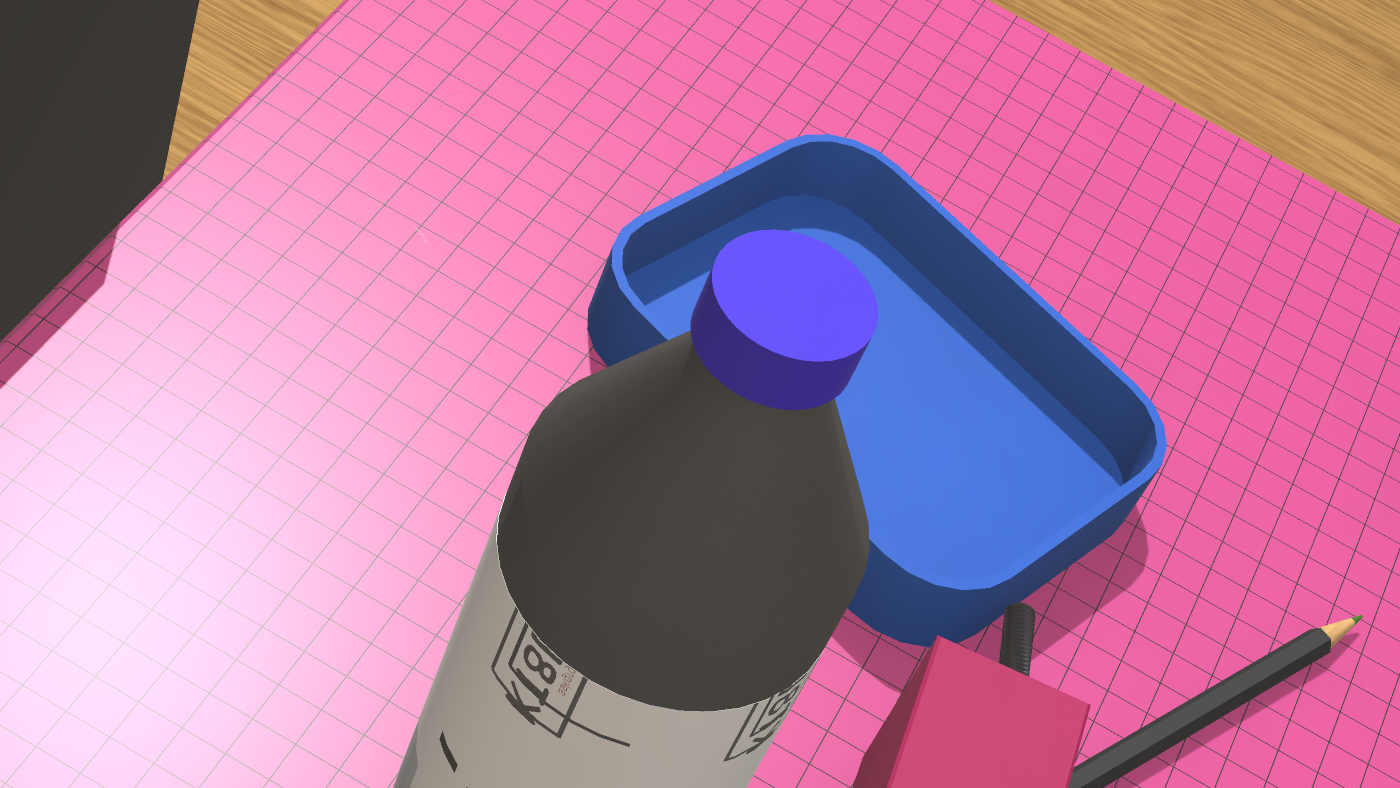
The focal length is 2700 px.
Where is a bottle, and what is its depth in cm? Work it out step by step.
Pixel: (667, 548)
Endpoints: (512, 477), (847, 606)
Apparent size = sqrt((847 - 512)^2 + (606 - 477)^2) = 359 px
Real size ≈ 6.6 cm
Depth = focal length * real size / apparent size = 2700 * 6.6 / 359 = 49.6 cm
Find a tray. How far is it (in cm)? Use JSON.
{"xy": [936, 391], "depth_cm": 73.2}
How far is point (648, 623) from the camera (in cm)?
48.1
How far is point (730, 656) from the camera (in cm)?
48.6
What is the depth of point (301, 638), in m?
0.625
